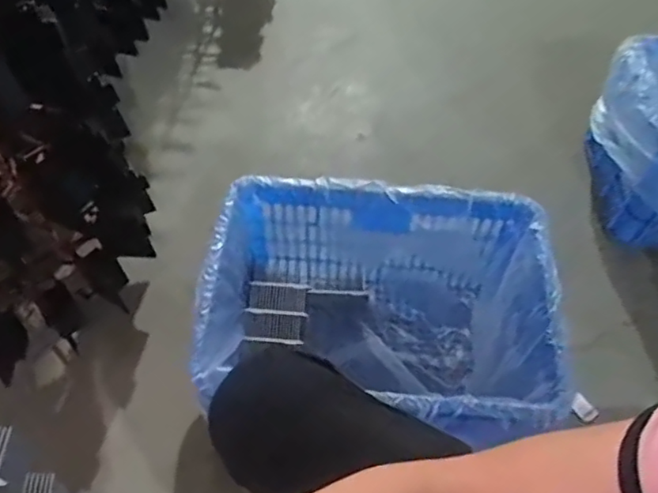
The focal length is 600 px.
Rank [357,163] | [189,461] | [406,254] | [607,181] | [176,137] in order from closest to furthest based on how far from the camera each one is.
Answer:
[189,461]
[406,254]
[607,181]
[176,137]
[357,163]

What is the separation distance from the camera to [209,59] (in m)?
1.54

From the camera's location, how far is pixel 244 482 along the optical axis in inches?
23.43

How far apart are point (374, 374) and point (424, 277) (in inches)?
7.70

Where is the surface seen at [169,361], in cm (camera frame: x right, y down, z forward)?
(-28.7, 20.7, 107.4)

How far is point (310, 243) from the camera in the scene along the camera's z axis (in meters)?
1.04

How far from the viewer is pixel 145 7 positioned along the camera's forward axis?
1425 millimetres

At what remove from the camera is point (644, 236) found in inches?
45.10

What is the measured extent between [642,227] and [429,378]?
507mm

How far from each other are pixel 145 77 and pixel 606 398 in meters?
1.22

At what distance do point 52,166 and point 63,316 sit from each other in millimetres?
286

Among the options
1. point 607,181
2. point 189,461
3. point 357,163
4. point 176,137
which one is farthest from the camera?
point 357,163

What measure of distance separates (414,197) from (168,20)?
93.0cm

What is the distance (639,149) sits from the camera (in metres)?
1.07

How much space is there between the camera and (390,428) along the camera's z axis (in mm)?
575

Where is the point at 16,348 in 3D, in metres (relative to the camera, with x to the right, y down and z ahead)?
(-0.483, 0.157, 0.921)

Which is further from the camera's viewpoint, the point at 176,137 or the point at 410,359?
the point at 176,137

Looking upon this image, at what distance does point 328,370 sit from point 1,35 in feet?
1.86

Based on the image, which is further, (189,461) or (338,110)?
(338,110)

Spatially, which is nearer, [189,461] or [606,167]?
[189,461]

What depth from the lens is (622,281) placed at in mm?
1351

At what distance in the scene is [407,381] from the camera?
1.00 meters

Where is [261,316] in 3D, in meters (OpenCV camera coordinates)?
(-0.115, 0.119, 1.017)
